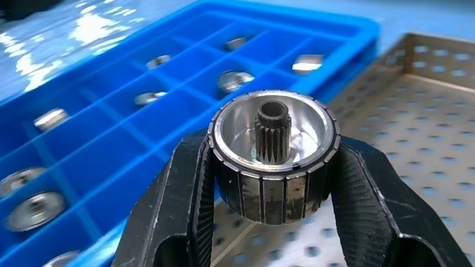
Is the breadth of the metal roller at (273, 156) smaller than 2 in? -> Yep.
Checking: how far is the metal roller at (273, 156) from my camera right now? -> The metal roller at (273, 156) sits about 8.2 cm away.
